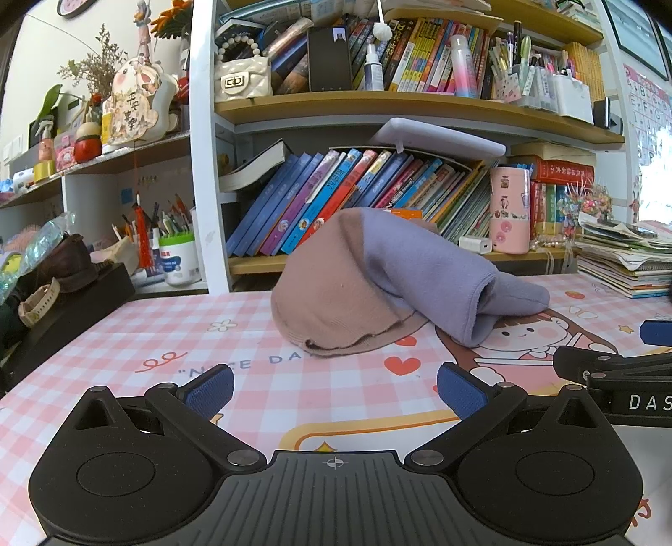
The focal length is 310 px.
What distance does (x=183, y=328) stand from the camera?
0.389 meters

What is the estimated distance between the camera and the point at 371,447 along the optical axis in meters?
0.188

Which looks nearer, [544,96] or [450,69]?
[544,96]

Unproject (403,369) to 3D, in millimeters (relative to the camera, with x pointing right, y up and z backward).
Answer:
(62, -72, -278)

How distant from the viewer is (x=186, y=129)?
1.637 ft

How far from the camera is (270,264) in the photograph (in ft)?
1.770

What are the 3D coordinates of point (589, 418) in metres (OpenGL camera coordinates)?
(0.073, -0.037, -0.063)

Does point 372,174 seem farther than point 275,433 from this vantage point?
Yes

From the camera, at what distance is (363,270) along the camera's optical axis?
14.80 inches

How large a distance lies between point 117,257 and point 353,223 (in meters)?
0.522

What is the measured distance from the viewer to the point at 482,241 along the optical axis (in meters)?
0.526

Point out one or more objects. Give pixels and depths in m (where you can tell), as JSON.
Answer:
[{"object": "white charger", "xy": [474, 243]}, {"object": "pink checked desk mat", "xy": [126, 336], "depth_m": 0.362}, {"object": "black box", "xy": [63, 318]}, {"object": "pink cup", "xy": [510, 210], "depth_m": 0.504}, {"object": "bookshelf", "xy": [378, 105], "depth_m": 0.490}]

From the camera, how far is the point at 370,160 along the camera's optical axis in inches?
21.66

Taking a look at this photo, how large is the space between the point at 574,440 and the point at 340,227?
365mm

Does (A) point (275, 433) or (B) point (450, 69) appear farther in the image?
(B) point (450, 69)

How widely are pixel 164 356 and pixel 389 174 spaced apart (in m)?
0.481

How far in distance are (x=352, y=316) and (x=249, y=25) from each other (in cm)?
54.1

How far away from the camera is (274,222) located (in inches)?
22.74
